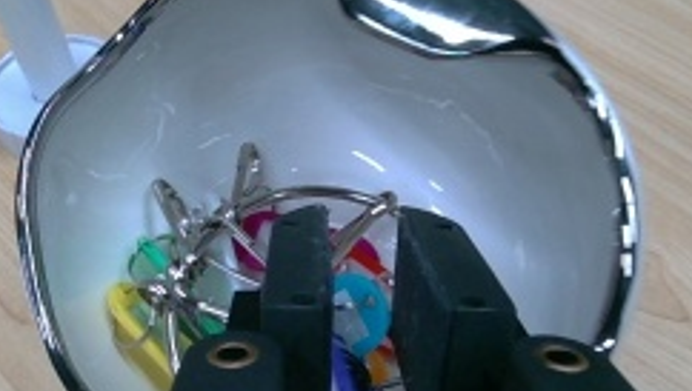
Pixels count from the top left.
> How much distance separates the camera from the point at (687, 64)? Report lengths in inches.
11.4 in.
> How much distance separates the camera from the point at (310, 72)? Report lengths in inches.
7.3 in.
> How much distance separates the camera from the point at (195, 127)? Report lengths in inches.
7.2 in.
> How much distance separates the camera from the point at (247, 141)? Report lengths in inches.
7.6 in.
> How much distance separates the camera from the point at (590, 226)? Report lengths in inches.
5.0 in.
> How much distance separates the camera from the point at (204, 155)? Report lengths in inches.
7.4 in.
